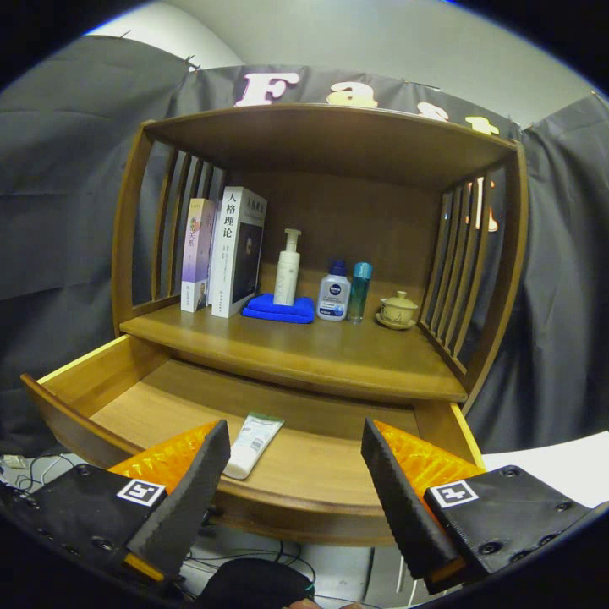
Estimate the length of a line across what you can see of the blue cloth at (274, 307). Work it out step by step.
True span ≈ 12.7 cm
Edges: (247, 304), (314, 312)
Apparent span = sqrt((314 - 247)^2 + (312 - 304)^2) = 67 px
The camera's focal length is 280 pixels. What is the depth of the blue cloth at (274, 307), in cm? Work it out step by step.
Distance from the camera = focal length * true span / apparent span = 280 * 12.7 / 67 = 53.1 cm
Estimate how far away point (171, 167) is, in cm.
39.3
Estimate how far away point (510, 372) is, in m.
0.822
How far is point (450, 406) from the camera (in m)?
0.303
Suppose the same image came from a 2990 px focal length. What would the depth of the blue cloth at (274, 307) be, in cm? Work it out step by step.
Distance from the camera = focal length * true span / apparent span = 2990 * 12.7 / 67 = 566.8 cm
